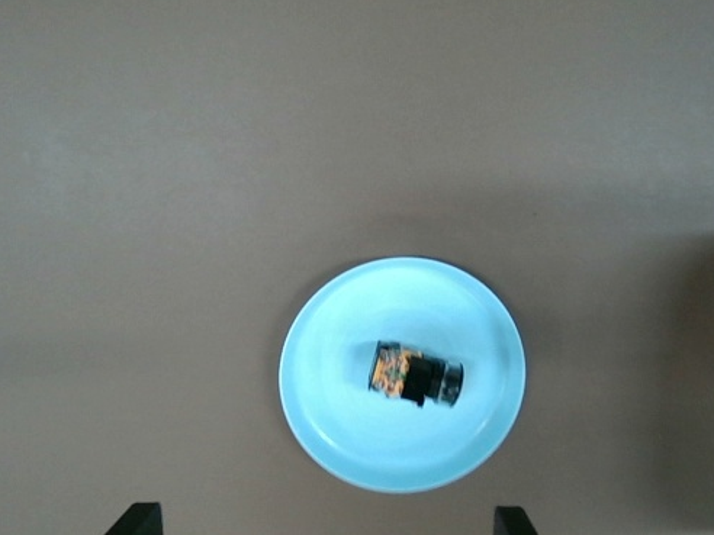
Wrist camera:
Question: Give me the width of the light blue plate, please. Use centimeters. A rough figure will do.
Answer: 19

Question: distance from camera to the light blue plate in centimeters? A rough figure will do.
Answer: 45

